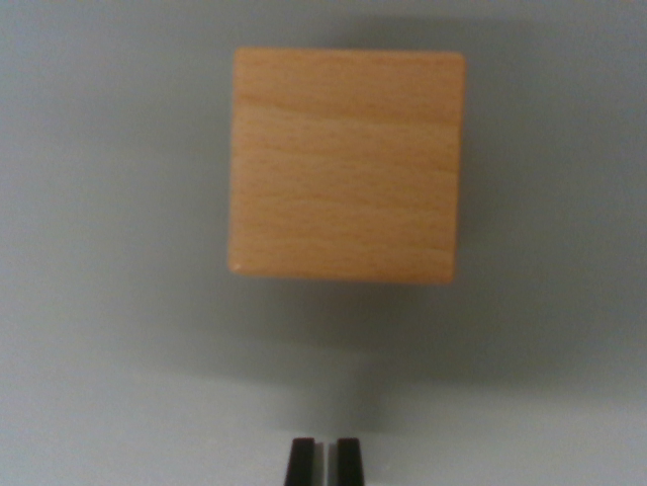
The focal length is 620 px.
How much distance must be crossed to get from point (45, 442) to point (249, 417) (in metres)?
0.055

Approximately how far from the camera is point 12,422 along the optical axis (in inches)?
6.55

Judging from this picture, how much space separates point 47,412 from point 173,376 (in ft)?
0.115

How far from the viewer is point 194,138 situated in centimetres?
16.2

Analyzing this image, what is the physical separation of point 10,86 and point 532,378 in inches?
6.14

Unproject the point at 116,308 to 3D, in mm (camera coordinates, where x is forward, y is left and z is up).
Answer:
(164, 56, -15)

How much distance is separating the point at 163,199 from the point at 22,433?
0.239ft

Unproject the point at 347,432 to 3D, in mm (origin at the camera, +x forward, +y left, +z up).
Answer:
(163, -5, -48)

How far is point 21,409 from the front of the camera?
16.6cm

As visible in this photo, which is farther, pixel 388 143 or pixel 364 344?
pixel 364 344

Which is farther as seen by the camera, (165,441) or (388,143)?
(165,441)

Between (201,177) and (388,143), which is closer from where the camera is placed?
(388,143)

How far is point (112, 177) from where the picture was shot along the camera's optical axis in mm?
163

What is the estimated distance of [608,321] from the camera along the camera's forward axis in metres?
0.160

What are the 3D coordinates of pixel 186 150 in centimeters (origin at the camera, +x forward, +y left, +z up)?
(16.2, 3.7, 2.6)

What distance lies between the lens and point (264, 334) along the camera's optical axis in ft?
0.535

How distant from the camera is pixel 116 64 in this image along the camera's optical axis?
0.533ft

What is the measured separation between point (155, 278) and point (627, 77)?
13.2cm

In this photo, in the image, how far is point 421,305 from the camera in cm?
16.1

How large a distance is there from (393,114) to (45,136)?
98 mm

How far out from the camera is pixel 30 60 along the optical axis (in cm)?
16.3
